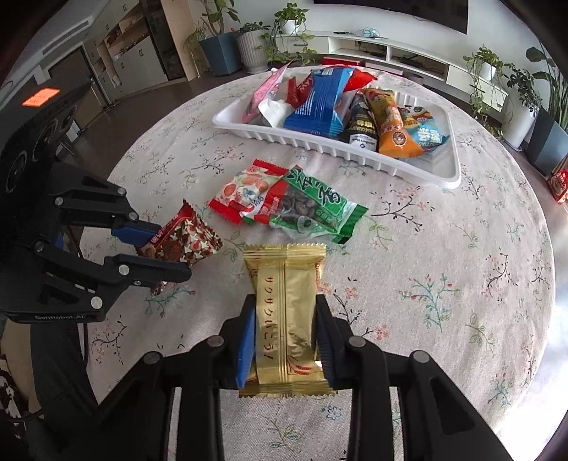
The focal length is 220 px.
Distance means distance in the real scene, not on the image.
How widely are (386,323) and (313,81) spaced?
23.9 cm

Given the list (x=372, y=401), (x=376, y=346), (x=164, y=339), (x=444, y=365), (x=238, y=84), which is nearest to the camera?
(x=372, y=401)

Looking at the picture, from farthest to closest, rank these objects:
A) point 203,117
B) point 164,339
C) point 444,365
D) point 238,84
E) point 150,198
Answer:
point 238,84
point 203,117
point 150,198
point 164,339
point 444,365

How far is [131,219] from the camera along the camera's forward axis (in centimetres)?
12.6

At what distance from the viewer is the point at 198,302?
146 mm

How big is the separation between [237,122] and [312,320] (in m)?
0.260

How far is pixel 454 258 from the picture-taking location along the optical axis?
0.443ft

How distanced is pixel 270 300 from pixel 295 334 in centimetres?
2.1

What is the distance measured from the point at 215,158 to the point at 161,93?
3.265 m

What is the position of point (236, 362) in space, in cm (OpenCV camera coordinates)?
(-1.7, 4.2, 6.8)

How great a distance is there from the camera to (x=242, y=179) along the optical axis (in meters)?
0.178

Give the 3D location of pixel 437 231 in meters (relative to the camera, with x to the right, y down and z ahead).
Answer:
(0.128, -0.012, 0.149)

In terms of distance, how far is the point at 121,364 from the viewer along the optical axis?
0.408ft

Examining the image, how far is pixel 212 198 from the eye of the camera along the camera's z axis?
0.649ft

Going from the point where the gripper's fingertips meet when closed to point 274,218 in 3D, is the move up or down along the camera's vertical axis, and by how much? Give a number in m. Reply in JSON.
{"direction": "up", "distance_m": 0.055}

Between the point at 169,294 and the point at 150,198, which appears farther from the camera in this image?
the point at 150,198

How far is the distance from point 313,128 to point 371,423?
0.221 m

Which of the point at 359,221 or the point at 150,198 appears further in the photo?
the point at 150,198

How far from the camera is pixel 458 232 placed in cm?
14.5

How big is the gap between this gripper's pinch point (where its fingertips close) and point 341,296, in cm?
3.7

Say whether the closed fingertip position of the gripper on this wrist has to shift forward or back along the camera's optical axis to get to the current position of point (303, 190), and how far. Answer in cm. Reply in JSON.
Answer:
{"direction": "forward", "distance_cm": 2.9}

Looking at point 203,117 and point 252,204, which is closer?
point 252,204

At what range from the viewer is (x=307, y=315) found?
0.099 m

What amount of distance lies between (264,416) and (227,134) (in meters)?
0.300

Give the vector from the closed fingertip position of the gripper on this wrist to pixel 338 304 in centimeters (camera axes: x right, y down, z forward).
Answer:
(3.4, 0.2, 0.5)

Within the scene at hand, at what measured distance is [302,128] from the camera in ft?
0.638

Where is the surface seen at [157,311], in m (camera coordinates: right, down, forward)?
(-0.102, 0.053, 0.147)
